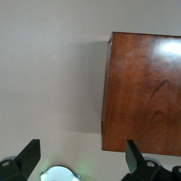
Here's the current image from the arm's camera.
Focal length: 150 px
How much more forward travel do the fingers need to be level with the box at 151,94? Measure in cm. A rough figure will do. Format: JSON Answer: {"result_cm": 24}
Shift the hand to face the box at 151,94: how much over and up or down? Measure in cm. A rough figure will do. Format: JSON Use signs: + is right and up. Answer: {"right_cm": 17, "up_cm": 3}
